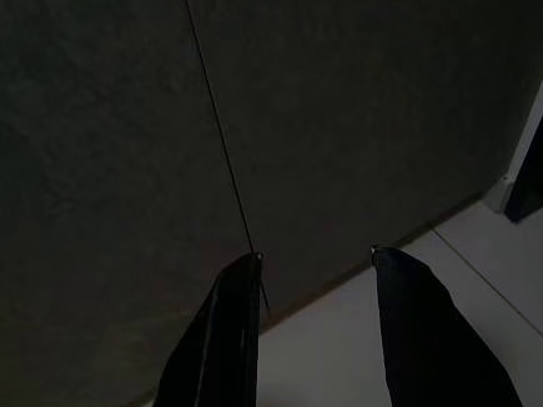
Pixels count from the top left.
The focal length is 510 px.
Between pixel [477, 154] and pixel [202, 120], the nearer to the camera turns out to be pixel [202, 120].
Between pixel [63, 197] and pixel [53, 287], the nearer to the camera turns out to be pixel [63, 197].
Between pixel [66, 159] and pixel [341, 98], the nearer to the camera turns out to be pixel [66, 159].
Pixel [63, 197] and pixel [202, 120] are 15.1 centimeters apart.
